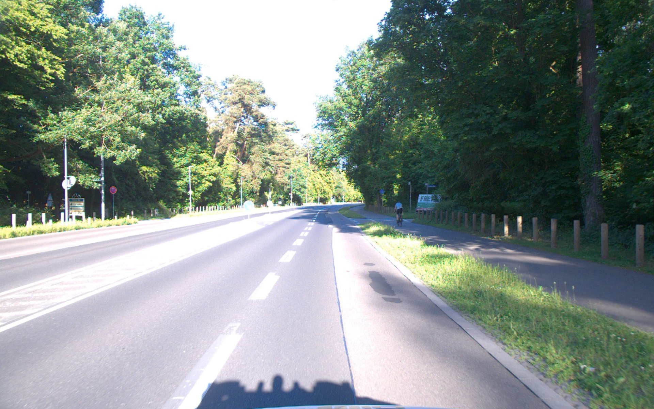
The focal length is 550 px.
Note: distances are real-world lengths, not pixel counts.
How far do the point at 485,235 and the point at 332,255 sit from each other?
10.7m

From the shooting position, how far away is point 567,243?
17567mm

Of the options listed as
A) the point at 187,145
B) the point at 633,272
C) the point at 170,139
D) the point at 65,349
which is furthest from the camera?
the point at 170,139

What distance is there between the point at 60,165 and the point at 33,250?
2603cm

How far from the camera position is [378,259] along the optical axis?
15.1 meters

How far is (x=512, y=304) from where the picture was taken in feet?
26.5

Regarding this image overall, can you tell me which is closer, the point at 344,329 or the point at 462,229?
the point at 344,329

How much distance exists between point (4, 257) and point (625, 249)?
55.8 feet

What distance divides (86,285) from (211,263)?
157 inches

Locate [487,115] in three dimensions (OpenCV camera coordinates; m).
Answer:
(6.04, -3.19, 21.40)

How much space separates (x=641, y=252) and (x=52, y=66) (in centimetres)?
2961

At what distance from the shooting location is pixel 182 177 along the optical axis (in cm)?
6574

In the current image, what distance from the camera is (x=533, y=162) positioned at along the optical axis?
23082 millimetres

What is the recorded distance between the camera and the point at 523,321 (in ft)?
23.6

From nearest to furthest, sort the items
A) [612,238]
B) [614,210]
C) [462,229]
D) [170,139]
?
[612,238], [614,210], [462,229], [170,139]

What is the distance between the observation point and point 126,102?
37.0 m

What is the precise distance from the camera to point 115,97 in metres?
36.1

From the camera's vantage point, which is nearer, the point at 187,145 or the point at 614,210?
the point at 614,210

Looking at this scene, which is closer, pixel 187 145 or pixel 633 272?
pixel 633 272

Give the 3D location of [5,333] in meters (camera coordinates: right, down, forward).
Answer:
(-3.79, 1.47, 6.38)

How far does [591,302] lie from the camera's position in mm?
7727

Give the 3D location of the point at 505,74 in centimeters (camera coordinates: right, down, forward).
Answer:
(721, -502, 2283)

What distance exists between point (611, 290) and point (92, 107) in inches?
1321
